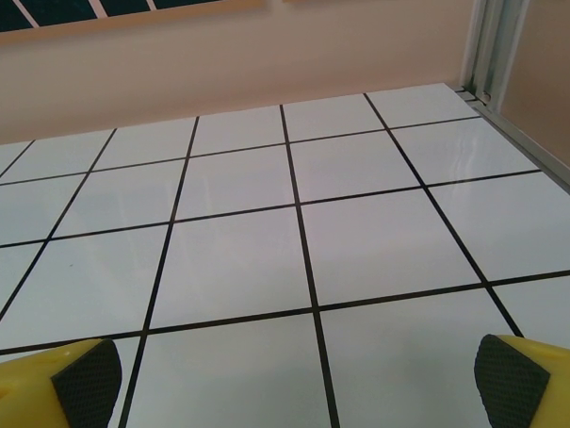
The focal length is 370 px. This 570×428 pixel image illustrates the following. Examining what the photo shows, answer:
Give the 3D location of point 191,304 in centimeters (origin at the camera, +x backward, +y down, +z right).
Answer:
(-22.9, 5.5, -5.8)

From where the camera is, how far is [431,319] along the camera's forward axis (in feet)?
0.66

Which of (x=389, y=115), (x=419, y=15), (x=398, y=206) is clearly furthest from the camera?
(x=419, y=15)

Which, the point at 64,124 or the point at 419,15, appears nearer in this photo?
the point at 419,15

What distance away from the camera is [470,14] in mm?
431

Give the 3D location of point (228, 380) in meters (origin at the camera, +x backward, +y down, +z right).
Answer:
(-0.187, 0.085, -0.029)

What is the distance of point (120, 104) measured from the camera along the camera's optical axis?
18.05 inches

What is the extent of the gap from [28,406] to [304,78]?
1.456 ft

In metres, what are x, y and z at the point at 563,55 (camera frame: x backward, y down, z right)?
(-0.341, -0.147, 0.258)

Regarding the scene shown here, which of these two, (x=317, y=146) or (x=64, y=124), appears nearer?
(x=317, y=146)

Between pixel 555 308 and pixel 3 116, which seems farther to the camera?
pixel 3 116

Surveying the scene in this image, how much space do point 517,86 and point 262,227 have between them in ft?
1.12

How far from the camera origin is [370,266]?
236 millimetres

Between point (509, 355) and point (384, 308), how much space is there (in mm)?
134

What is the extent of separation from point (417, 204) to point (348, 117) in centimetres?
16.1

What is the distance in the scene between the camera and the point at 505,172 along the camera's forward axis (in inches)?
11.69

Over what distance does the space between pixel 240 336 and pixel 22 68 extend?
1.381 ft

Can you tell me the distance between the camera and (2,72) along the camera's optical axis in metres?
0.43

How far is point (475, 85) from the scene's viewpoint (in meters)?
0.46

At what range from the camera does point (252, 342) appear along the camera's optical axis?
20.3 centimetres

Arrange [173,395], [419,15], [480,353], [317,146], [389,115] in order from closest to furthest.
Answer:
[480,353] → [173,395] → [317,146] → [389,115] → [419,15]

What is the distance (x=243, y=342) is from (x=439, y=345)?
0.10 metres

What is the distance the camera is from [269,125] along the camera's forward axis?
0.41 meters
